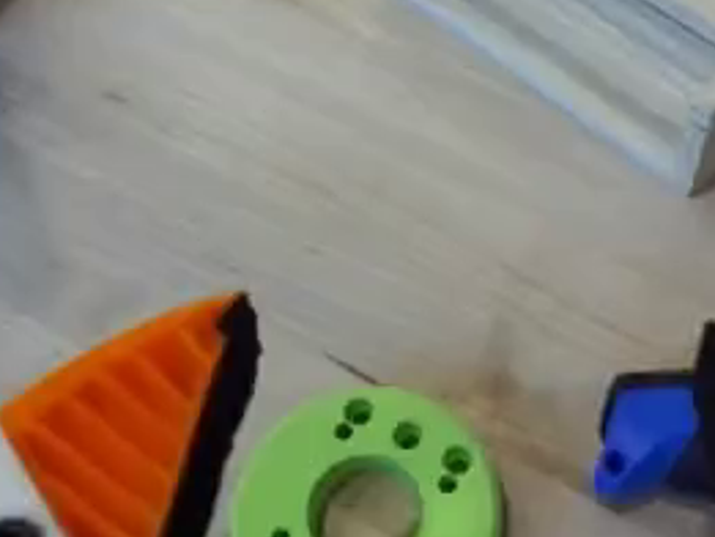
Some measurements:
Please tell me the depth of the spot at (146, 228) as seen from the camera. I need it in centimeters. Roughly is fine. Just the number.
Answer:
42
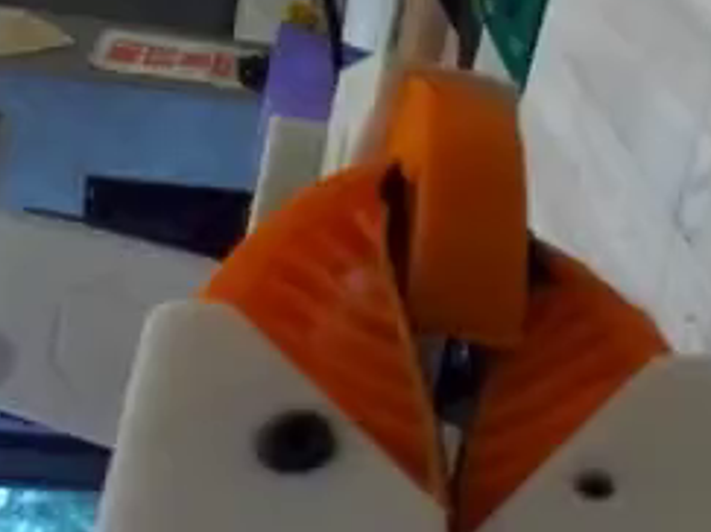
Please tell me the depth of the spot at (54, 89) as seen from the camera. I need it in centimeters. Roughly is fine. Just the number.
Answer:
302
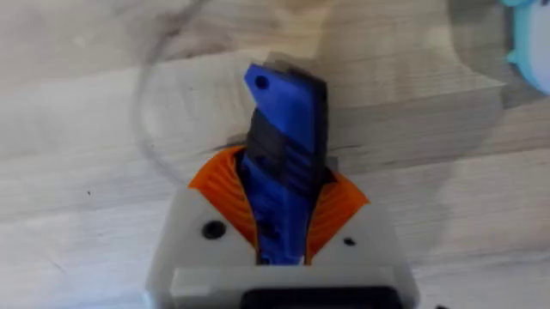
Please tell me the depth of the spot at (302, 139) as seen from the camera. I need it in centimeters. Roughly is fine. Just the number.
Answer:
17
